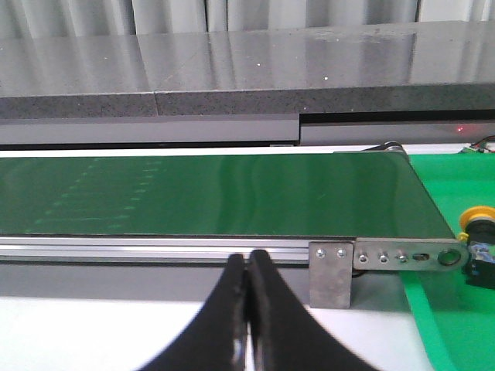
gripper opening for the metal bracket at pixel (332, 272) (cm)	3
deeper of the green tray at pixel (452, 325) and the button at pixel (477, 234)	button
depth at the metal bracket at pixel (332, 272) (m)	0.30
